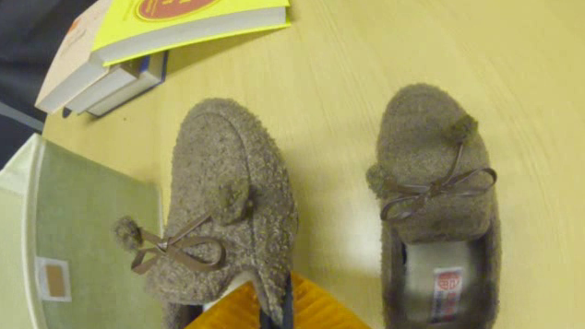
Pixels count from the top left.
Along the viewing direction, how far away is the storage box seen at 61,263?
roughly 7.0 inches
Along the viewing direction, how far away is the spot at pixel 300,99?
roughly 12.8 inches
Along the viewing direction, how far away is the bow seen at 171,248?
roughly 5.4 inches
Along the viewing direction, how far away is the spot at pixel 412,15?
roughly 12.1 inches
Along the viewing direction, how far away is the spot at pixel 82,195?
roughly 8.9 inches
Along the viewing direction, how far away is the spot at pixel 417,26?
roughly 11.8 inches
